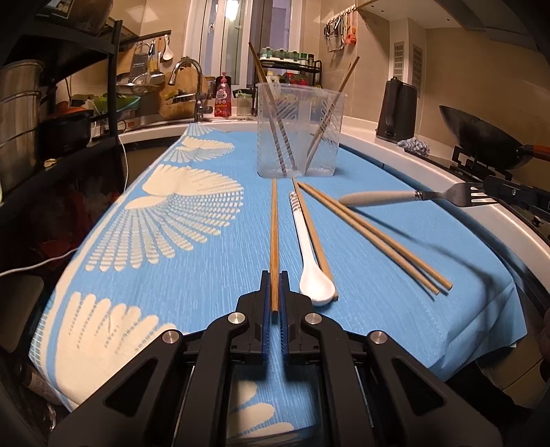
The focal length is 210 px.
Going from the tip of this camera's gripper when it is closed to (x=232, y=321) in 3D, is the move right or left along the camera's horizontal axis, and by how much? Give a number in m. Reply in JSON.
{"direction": "left", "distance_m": 0.017}

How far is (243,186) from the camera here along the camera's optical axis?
0.30 meters

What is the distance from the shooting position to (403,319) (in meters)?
0.12

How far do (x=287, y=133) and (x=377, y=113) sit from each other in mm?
906

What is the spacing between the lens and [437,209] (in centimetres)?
28.7

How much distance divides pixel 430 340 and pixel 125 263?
0.787 feet

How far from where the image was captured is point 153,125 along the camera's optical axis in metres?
1.01

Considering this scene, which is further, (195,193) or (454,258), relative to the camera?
(195,193)

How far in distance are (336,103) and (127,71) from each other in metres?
1.40

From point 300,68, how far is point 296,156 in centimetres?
110.9

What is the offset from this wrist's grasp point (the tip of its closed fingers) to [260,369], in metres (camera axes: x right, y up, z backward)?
(-0.008, -0.041, 0.039)

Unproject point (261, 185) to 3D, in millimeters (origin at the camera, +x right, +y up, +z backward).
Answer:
(-21, 57, -312)

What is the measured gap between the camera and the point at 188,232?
19.5 centimetres

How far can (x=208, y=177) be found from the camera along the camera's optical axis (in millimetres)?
322

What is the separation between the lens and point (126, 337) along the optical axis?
9.1cm

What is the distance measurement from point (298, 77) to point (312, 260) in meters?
1.31

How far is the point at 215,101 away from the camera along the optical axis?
108.0cm

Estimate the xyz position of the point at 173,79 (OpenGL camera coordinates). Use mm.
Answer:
(-497, 702, -763)

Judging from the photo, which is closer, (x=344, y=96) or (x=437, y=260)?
(x=437, y=260)

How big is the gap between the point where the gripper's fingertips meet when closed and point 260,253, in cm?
5.1

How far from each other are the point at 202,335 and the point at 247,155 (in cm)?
43.8

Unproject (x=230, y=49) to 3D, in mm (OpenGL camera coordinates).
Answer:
(-305, 1170, -1039)

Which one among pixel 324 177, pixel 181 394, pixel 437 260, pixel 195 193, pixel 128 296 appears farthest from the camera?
pixel 324 177

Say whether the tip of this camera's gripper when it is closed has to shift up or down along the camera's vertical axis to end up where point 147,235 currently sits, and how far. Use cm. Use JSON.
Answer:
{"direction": "up", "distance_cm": 2.3}

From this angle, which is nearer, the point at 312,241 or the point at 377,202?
the point at 312,241

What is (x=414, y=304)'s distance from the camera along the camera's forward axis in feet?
0.42

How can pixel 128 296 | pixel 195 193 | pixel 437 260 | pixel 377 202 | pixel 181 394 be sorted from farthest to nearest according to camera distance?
pixel 195 193 > pixel 377 202 > pixel 437 260 > pixel 128 296 > pixel 181 394
